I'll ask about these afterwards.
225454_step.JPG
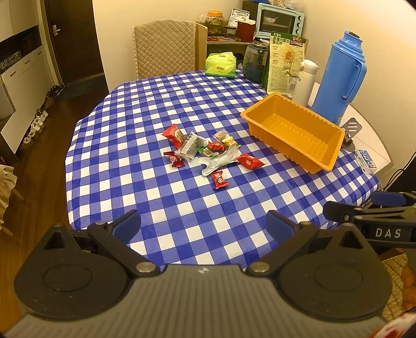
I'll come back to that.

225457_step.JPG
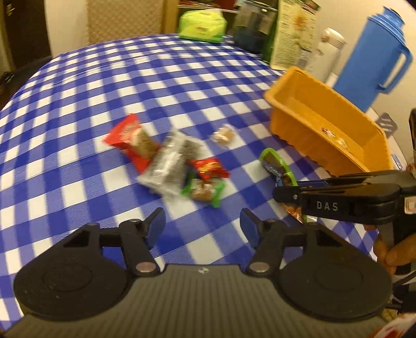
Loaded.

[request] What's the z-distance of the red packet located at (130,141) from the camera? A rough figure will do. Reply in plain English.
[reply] From the lens, the red packet located at (130,141) is about 19 centimetres away.
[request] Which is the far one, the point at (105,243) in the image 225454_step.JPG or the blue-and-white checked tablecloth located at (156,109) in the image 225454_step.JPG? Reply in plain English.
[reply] Looking at the point at (105,243) in the image 225454_step.JPG and the blue-and-white checked tablecloth located at (156,109) in the image 225454_step.JPG, the one further back is the blue-and-white checked tablecloth located at (156,109) in the image 225454_step.JPG.
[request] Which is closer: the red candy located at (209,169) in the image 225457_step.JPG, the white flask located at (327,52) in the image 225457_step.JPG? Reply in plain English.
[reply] Checking the red candy located at (209,169) in the image 225457_step.JPG against the white flask located at (327,52) in the image 225457_step.JPG, the one with less depth is the red candy.
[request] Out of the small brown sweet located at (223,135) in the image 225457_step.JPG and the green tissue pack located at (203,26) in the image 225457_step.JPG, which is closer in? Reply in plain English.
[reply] Between the green tissue pack located at (203,26) in the image 225457_step.JPG and the small brown sweet located at (223,135) in the image 225457_step.JPG, the nearer to the camera turns out to be the small brown sweet.
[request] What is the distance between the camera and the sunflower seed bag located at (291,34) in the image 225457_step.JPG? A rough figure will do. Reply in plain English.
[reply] From where the picture was taken, the sunflower seed bag located at (291,34) in the image 225457_step.JPG is about 43 centimetres away.
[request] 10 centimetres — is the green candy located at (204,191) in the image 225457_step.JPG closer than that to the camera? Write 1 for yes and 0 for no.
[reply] 0
